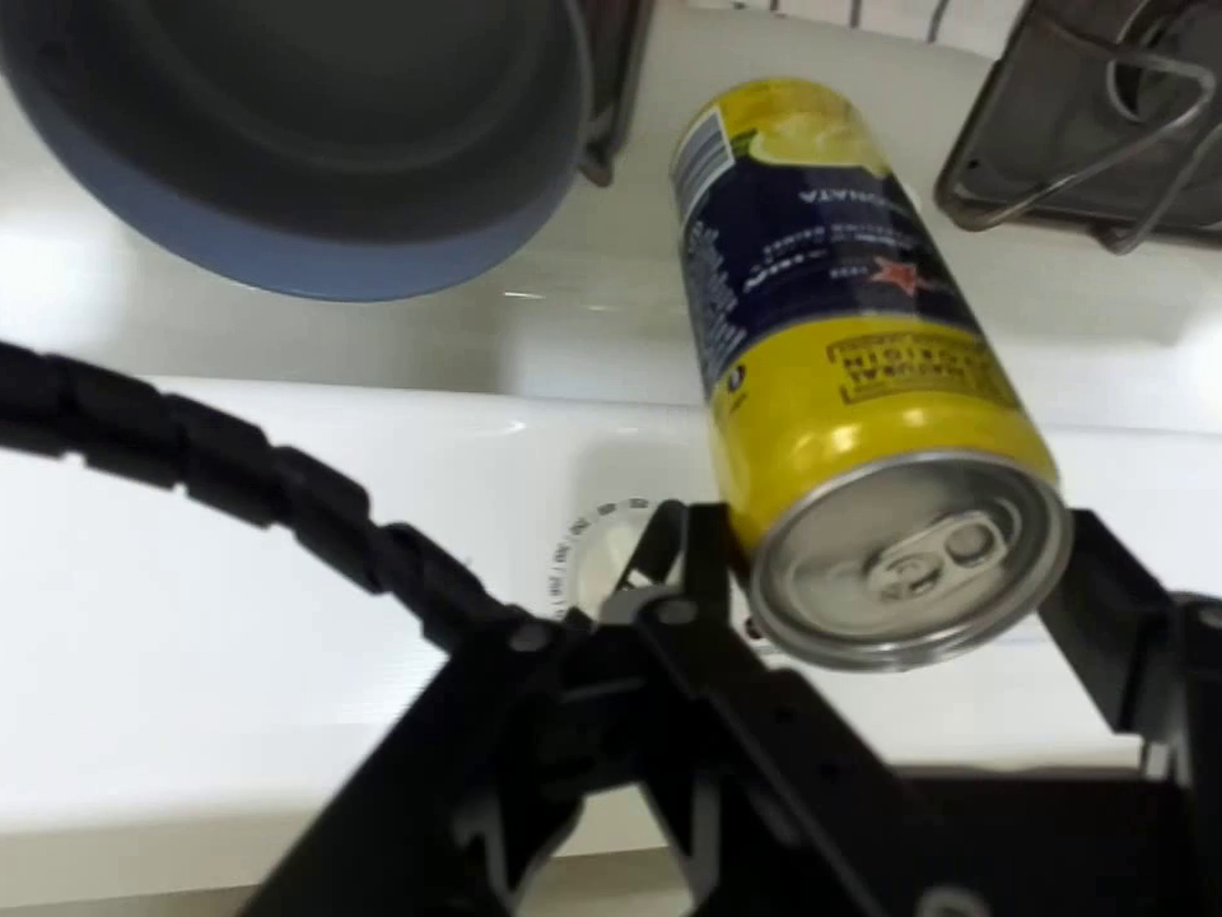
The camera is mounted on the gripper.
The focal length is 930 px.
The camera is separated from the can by 0.163 m.
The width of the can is 0.049 m.
